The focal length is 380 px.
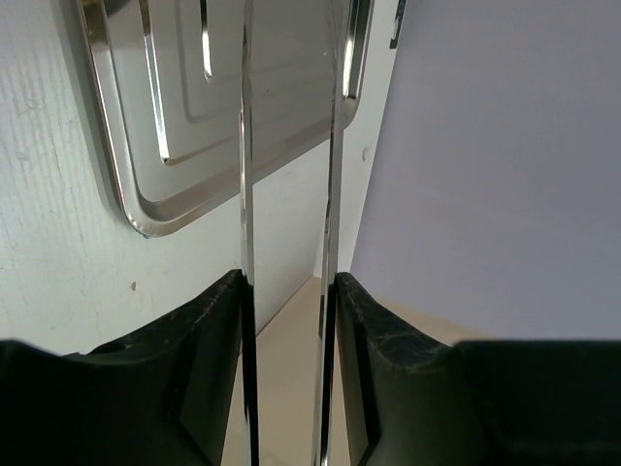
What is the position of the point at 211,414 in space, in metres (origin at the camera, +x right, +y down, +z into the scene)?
(-0.022, 0.043, 0.092)

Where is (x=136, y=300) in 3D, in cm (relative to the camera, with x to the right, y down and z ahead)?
(-11.7, 4.5, 26.6)

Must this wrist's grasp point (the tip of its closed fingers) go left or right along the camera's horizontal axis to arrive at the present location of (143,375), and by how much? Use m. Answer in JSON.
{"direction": "left", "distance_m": 0.018}

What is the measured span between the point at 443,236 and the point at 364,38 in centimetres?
36.2

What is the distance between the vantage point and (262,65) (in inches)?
11.92

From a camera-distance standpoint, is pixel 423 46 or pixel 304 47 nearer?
pixel 304 47

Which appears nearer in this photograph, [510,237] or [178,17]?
[178,17]

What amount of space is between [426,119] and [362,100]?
13.7cm

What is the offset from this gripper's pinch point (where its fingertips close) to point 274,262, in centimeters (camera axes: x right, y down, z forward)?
(-2.8, 1.3, 29.5)

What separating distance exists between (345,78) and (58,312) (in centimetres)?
37.8

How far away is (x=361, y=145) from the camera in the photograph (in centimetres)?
57.2

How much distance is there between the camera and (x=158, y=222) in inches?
9.85

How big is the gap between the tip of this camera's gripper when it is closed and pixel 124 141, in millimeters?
131

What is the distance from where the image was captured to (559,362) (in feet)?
0.108

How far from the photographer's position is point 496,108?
1.771ft

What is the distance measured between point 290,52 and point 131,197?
0.643 ft

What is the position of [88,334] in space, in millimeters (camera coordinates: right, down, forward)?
(-136, 62, 239)

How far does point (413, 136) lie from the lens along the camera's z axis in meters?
0.612

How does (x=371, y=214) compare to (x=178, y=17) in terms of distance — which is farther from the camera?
(x=371, y=214)

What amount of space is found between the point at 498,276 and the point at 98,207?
2.034 feet

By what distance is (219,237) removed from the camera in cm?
33.1

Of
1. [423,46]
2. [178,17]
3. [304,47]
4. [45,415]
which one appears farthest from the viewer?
[423,46]

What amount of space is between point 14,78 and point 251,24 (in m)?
0.167

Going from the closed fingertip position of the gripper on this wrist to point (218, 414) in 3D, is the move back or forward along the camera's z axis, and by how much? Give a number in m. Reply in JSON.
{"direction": "back", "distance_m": 0.051}

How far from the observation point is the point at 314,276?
0.586 metres

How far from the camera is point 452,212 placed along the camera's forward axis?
0.632 metres

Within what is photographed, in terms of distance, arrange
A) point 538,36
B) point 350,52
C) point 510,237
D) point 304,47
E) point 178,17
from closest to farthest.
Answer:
point 178,17
point 304,47
point 350,52
point 538,36
point 510,237
